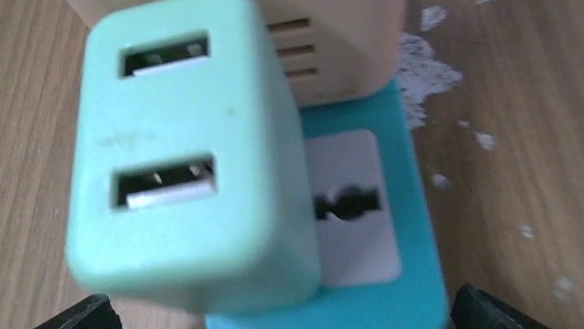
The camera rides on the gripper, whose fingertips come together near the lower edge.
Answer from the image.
Whether the white power strip is to the gripper's right. (Y/N)
Answer: Y
What's the left-right and up-down distance between where the gripper is pointing and the plug at (193, 211), in centimetres?
Answer: 1.0cm left / 4.9cm up
In the gripper frame, where vertically is the white power strip compared with the gripper's line of pointing, in centimetres?
Answer: 2.2cm up
